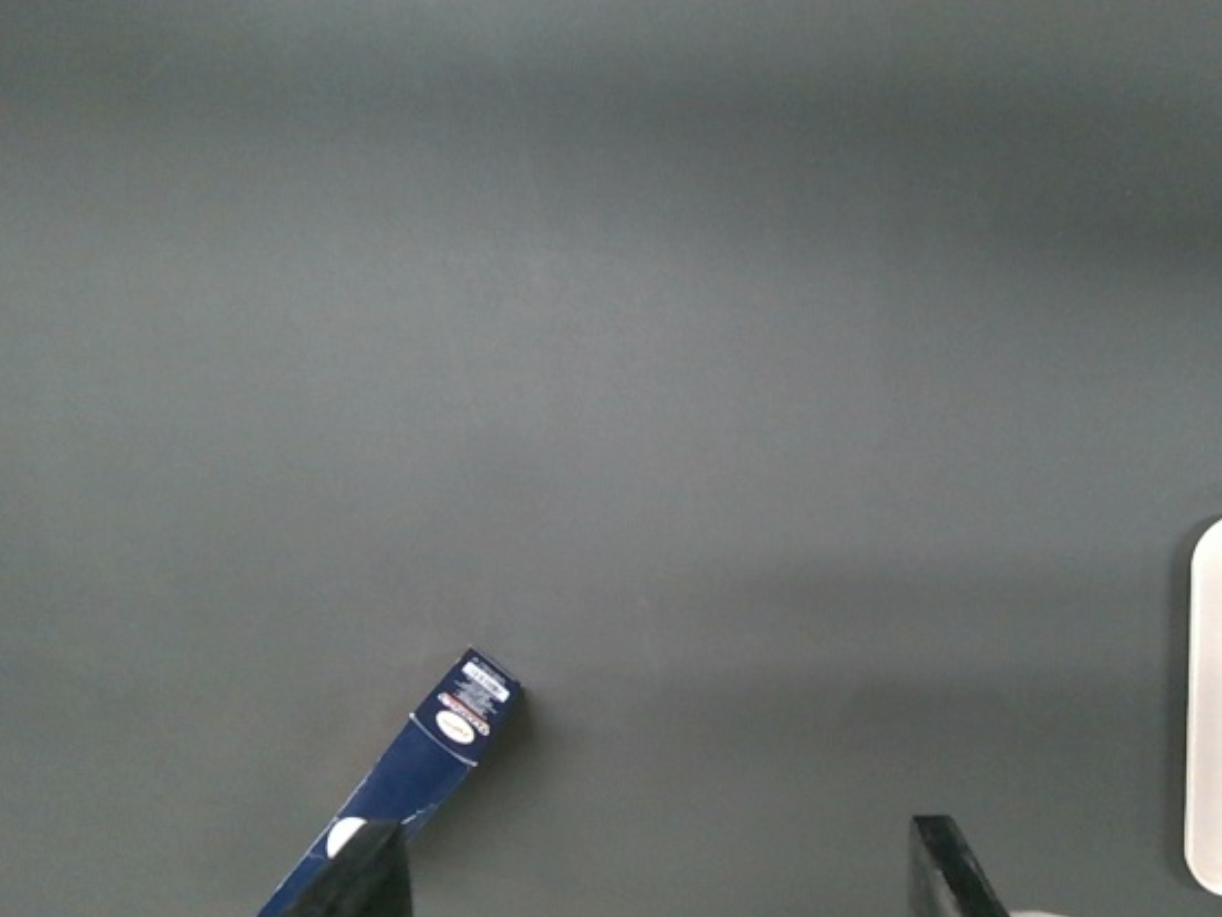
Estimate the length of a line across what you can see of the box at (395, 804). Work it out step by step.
Actual span ~ 4.2 cm
Edge pixels: (364, 780), (422, 825)
Span in the image = sqrt((422 - 364)**2 + (825 - 780)**2) = 73 px
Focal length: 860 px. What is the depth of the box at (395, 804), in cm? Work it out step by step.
Depth = focal length * actual span / span in the image = 860 * 4.2 / 73 = 49.5 cm
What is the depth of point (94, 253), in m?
0.52
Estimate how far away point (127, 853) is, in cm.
58.5
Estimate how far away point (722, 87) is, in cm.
50.6
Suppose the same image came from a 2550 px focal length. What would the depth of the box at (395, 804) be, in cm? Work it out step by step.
Depth = focal length * actual span / span in the image = 2550 * 4.2 / 73 = 146.7 cm
